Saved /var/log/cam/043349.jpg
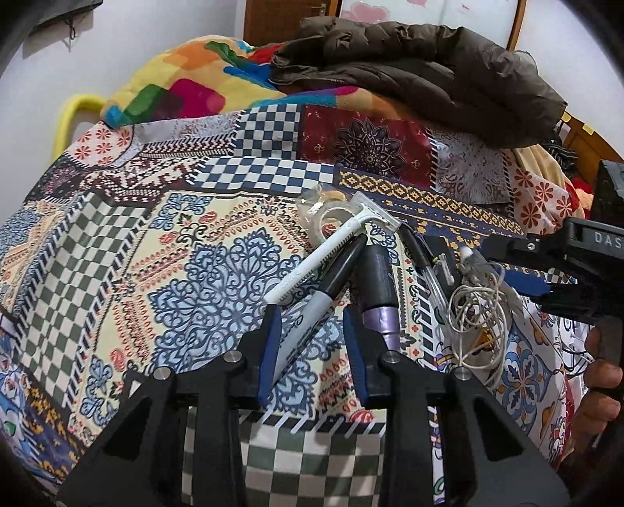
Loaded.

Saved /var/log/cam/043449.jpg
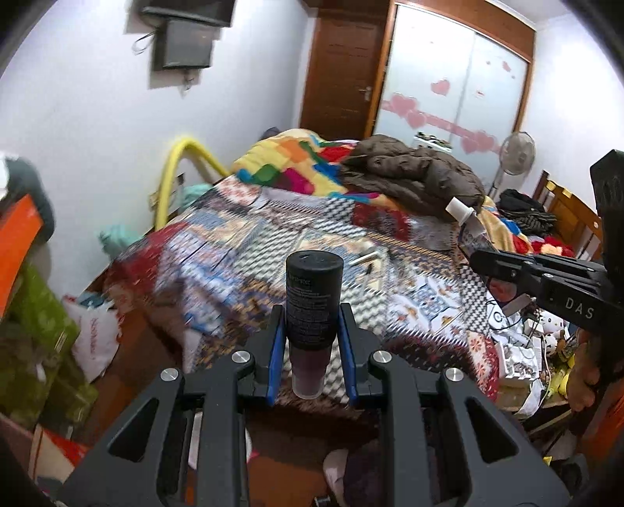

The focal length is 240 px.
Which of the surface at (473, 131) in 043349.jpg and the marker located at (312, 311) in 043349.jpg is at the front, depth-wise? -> The marker located at (312, 311) in 043349.jpg.
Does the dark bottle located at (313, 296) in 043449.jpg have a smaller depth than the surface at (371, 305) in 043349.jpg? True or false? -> True.
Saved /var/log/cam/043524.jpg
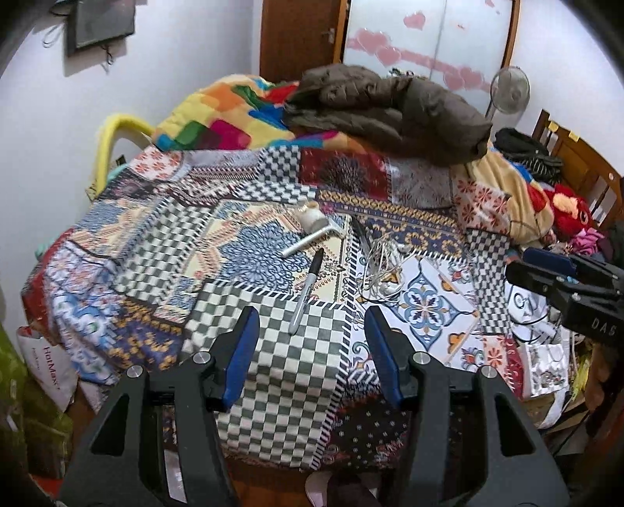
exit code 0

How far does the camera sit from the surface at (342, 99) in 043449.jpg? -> 97.4 inches.
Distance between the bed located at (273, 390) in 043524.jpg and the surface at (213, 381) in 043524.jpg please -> 8.0 inches.
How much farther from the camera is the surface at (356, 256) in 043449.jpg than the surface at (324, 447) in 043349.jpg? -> 19.5 inches.
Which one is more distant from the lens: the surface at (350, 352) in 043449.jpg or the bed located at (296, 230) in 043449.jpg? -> The bed located at (296, 230) in 043449.jpg.
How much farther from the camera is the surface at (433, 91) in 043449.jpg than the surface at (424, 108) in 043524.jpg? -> 50.6 inches.
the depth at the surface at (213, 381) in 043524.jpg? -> 2.7 inches.
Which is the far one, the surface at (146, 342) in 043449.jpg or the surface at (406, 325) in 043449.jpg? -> The surface at (146, 342) in 043449.jpg.
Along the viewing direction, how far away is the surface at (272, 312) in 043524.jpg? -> 10.8 inches.
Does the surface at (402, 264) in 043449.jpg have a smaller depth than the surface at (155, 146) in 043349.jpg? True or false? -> False.
